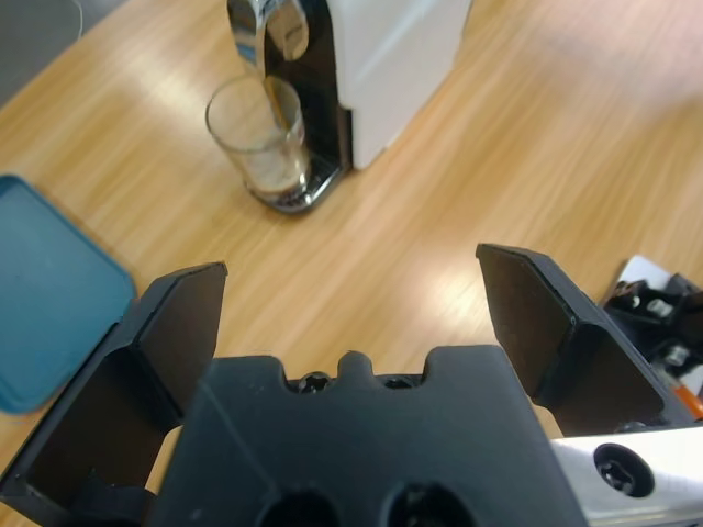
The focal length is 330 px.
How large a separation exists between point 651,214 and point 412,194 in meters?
0.254

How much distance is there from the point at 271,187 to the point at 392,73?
0.138 m

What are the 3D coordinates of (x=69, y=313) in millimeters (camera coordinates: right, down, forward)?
(-283, 28, 316)

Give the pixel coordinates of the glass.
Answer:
(260, 142)

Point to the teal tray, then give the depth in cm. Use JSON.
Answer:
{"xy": [49, 286], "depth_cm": 32.2}

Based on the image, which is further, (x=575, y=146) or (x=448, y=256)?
(x=575, y=146)

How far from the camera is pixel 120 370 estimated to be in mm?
73

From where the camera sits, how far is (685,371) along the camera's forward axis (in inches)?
10.45

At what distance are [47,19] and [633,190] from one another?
2325mm

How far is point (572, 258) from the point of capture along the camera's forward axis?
0.328 meters

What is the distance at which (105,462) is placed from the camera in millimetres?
67

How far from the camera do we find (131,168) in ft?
1.167

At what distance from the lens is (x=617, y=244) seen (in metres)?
0.331

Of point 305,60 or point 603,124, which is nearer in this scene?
point 305,60

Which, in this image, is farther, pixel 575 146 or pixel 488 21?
pixel 488 21

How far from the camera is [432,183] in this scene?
1.148 ft

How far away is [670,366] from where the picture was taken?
27.0 cm

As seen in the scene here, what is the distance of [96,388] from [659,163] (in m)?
0.509

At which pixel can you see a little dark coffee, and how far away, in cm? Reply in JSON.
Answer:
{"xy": [277, 177], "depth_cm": 27.9}

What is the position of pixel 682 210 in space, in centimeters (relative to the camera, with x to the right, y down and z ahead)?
(34.8, -8.0, 34.1)
